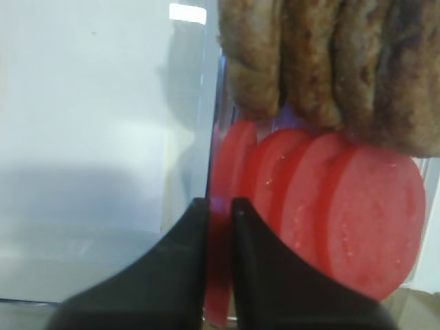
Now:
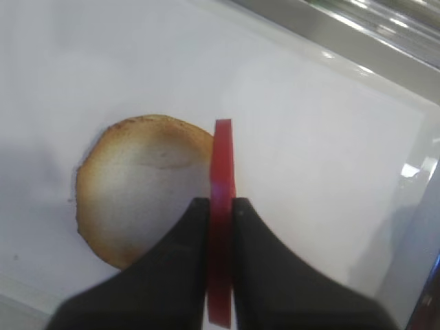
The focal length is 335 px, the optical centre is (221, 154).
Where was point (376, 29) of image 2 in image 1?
out of view
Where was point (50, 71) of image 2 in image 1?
out of view
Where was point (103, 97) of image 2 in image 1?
out of view
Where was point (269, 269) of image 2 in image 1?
on the gripper
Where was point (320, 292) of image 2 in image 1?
on the gripper
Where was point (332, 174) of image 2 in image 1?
out of view
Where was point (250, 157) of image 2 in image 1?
out of view
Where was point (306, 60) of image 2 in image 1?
out of view
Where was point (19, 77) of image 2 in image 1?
out of view
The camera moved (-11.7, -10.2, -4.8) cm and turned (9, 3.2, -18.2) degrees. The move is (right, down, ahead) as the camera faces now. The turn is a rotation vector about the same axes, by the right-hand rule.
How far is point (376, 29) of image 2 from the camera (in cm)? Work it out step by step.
In image 1: out of view, so can't triangulate
Depth ≈ 20.1 cm
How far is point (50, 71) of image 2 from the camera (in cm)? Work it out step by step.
In image 1: out of view, so can't triangulate
Depth ≈ 20.9 cm
